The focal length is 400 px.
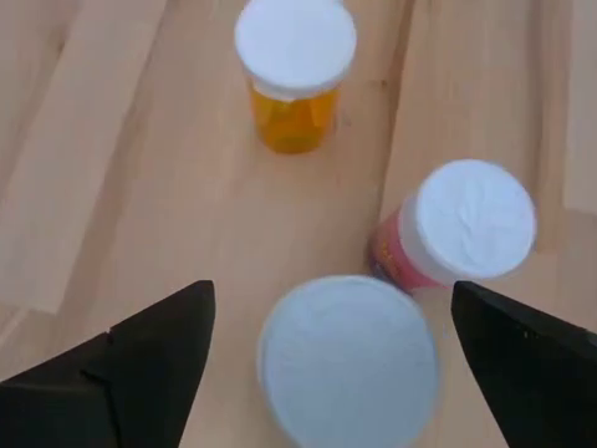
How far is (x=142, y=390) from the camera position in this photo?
6.7cm

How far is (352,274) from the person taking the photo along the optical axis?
19.5cm

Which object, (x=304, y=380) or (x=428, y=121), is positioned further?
(x=428, y=121)

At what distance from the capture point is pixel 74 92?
214 mm

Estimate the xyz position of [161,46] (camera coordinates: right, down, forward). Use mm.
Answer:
(-76, -97, 222)

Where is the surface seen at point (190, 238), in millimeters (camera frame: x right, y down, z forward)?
(-52, 7, 197)

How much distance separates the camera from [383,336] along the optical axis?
0.314ft

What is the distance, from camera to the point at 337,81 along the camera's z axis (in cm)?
15.1

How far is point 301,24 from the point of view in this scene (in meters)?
0.151

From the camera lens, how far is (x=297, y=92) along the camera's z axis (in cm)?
14.8

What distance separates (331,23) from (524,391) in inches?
5.29

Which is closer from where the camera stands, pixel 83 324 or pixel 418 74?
pixel 83 324

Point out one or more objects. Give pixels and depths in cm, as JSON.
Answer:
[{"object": "pink bottle", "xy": [452, 234], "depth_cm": 12.2}, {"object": "orange bottle", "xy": [294, 75], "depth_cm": 14.6}, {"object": "white-capped bottle", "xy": [347, 359], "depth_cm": 9.4}]

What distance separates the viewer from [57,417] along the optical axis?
47 millimetres

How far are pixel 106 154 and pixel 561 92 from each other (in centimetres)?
24.8

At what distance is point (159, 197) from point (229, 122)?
53 mm

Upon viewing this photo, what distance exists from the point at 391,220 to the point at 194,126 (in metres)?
0.116

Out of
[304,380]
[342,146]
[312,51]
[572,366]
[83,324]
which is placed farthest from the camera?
[342,146]
